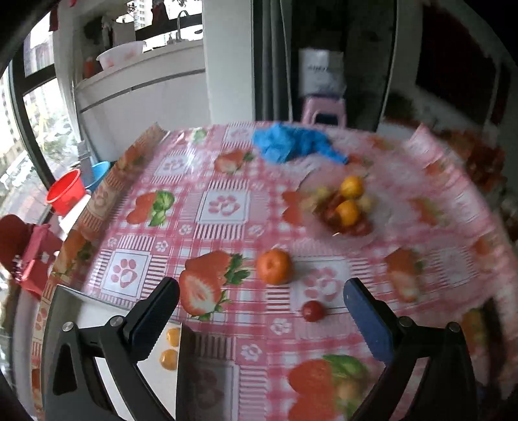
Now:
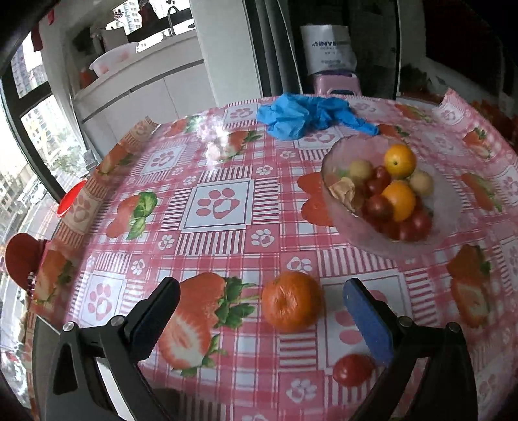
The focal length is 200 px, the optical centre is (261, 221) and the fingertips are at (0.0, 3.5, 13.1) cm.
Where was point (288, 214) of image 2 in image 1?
[274, 216]
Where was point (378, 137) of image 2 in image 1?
[344, 167]
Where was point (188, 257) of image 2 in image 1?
[204, 240]
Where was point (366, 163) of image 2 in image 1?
[329, 187]
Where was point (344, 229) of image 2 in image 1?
[310, 229]
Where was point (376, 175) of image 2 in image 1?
[334, 195]
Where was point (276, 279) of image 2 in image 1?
[265, 256]
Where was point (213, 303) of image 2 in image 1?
[223, 269]
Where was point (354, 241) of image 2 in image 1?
[316, 236]
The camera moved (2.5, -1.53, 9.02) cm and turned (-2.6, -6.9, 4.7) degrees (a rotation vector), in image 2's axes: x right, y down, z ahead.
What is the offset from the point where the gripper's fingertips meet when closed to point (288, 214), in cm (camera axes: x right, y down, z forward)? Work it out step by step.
In image 1: (274, 216)
Lens distortion: too large to triangulate
Estimated depth ≈ 18.7 cm
Right of the camera = (x - centre x) × depth / focal length = (288 - 261) × 18.7 / 200 = 2.5 cm
Down from the camera = (y - centre y) × depth / focal length = (214 - 221) × 18.7 / 200 = -0.7 cm
Offset = (right, down, depth) - fingertips = (2.5, -0.7, 18.7) - (0.0, 3.5, 13.1) = (2.5, -4.2, 5.6) cm
Between the fingers? no
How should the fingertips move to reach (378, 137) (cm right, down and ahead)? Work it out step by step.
In image 1: (344, 167)
Lens distortion: too large to triangulate
Estimated depth ≈ 16.2 cm
Right of the camera ≈ 11.8 cm
Down from the camera ≈ -8.4 cm
Offset = (right, down, depth) - fingertips = (11.8, -8.4, 16.2) - (0.0, 3.5, 13.1) = (11.8, -11.9, 3.1) cm
Between the fingers? no
